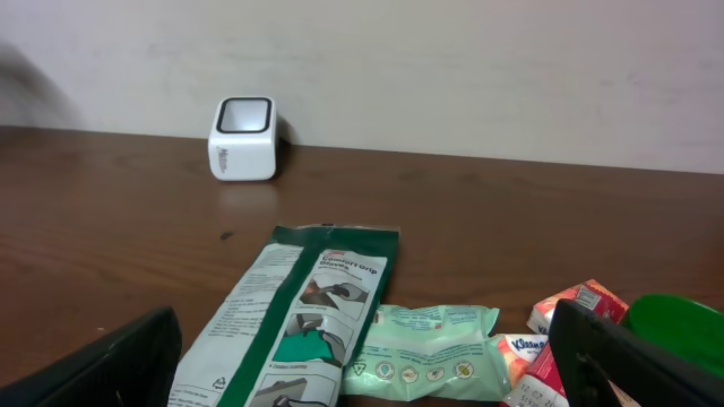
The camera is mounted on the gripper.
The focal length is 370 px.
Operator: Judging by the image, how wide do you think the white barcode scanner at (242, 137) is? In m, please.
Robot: 0.087 m.
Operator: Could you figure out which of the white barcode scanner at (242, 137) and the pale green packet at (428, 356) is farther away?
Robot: The white barcode scanner.
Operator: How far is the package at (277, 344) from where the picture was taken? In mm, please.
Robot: 254 mm.
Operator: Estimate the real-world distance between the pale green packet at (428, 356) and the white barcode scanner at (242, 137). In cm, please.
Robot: 36.4 cm.
